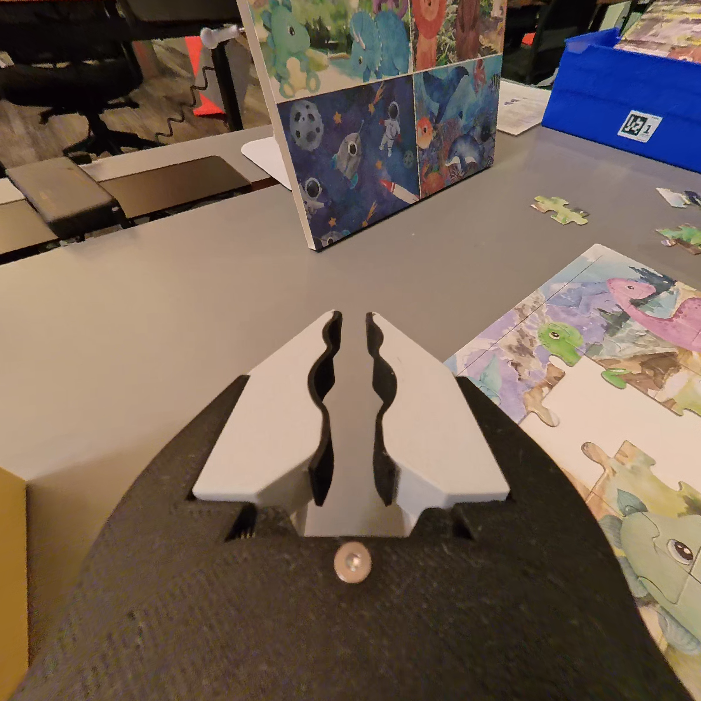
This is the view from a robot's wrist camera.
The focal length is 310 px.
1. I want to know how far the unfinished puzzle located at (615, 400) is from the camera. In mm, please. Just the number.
202
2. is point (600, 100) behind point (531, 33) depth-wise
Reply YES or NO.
NO.
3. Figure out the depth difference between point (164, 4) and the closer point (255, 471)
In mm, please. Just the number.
120
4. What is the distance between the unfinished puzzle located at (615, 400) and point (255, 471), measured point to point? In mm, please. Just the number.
237
